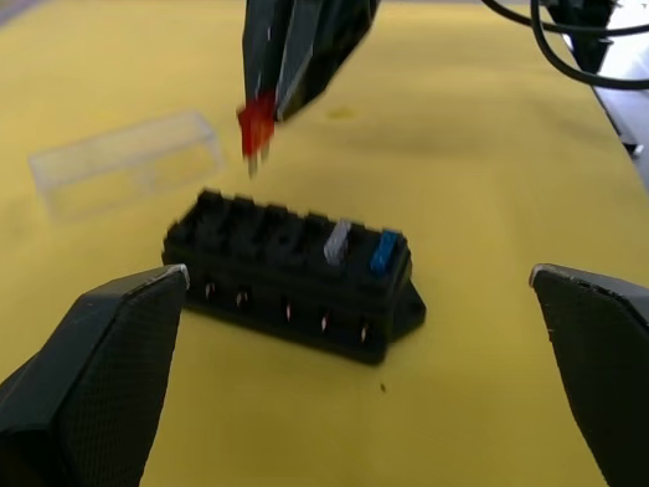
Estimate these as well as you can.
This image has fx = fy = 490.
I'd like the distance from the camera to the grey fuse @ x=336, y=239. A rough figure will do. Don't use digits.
One hundred seventy-four millimetres
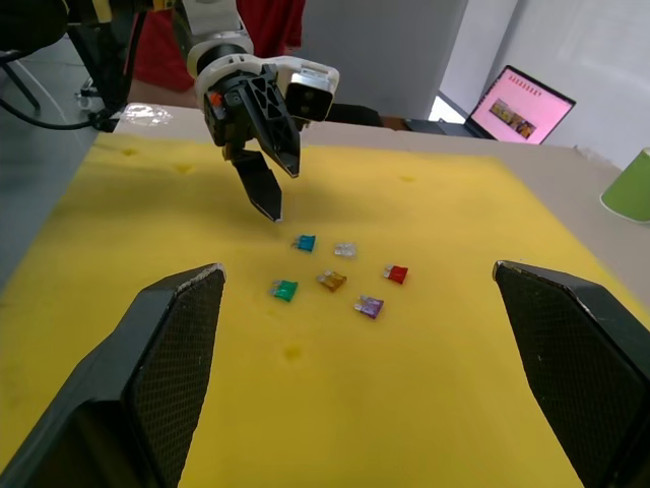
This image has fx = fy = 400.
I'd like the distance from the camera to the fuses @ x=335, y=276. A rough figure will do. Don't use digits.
Three hundred sixteen millimetres
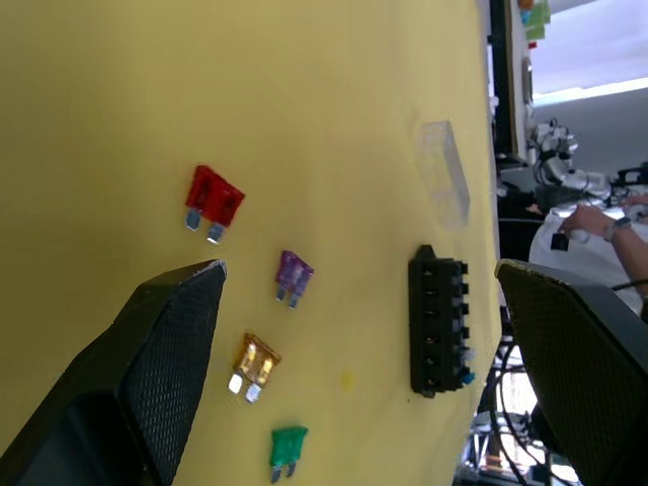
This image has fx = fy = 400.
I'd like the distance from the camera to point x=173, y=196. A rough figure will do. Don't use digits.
One hundred nine millimetres
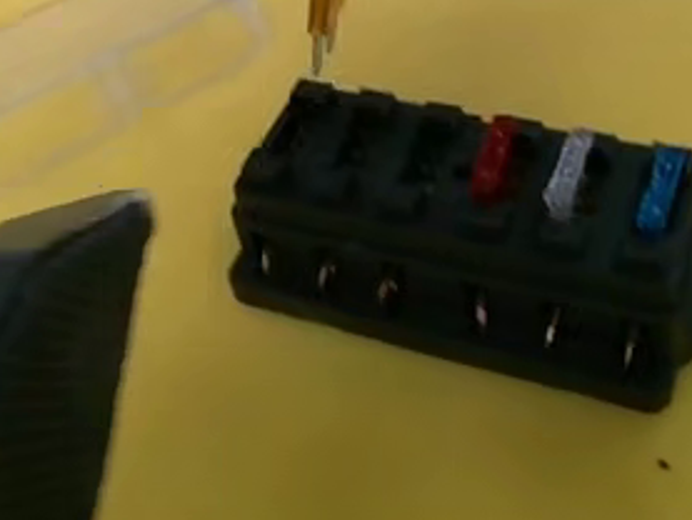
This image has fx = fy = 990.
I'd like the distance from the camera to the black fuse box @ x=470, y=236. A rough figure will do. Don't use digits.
One hundred seventy-four millimetres
